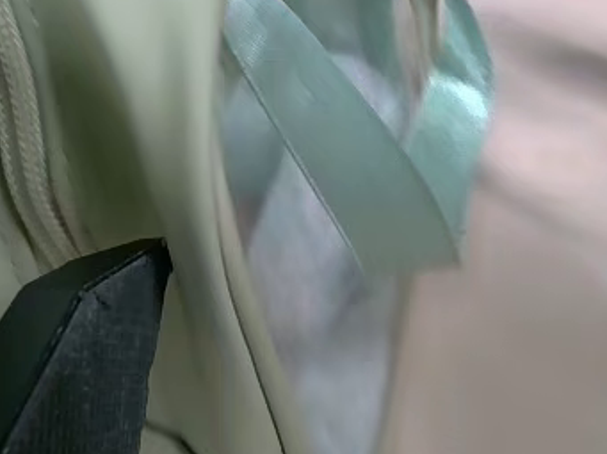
- What's the depth of the surface at (232, 280) in this frame?
A: 21 centimeters
B: 44 centimeters
C: 10 centimeters
D: 92 centimeters
- C
- delta depth the surface at (141, 66) vs the surface at (36, 312)? Round it.
- 2 centimeters
- Check whether the distance from the camera to the surface at (396, 319) is below 10 centimeters.
A: No
B: Yes
- A
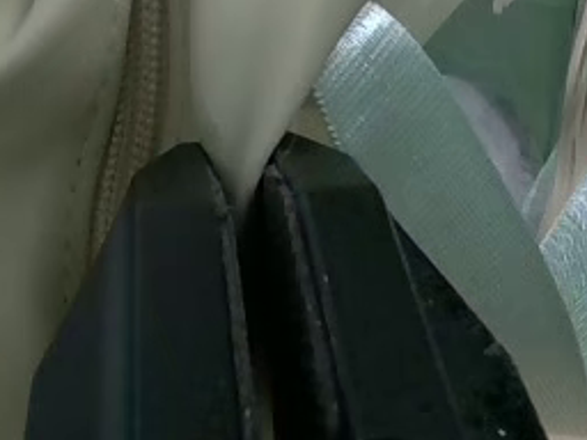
- What's the depth of the surface at (395, 145) in this frame?
A: 7 centimeters
B: 18 centimeters
C: 11 centimeters
- C
- Check whether the distance from the camera to the surface at (425, 182) is below 20 centimeters.
A: Yes
B: No
- A
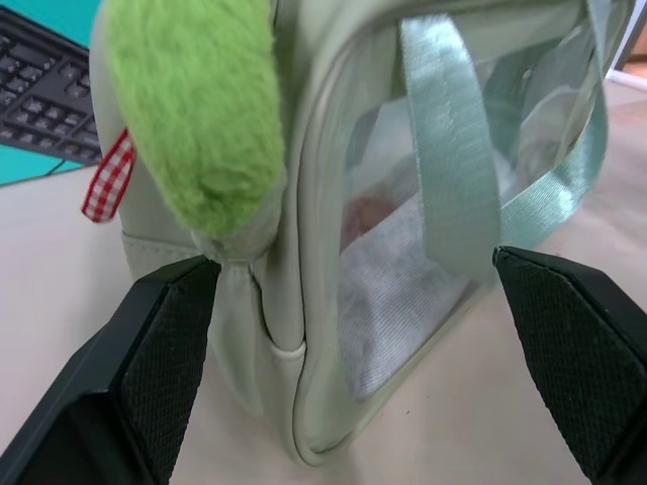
- What's the depth of the surface at (555, 418) in this frame?
A: 5 centimeters
B: 8 centimeters
- B
- Check whether the distance from the camera to the surface at (32, 43) is below 10 centimeters.
A: Yes
B: No
- B
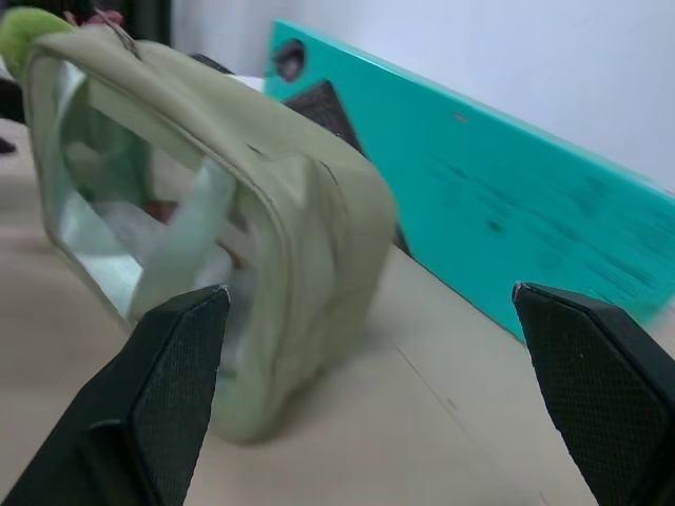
- What's the depth of the surface at (36, 136) in this frame?
A: 26 centimeters
B: 44 centimeters
- A
- Check whether the distance from the camera to the surface at (254, 208) is below 10 centimeters.
A: No
B: Yes
- A
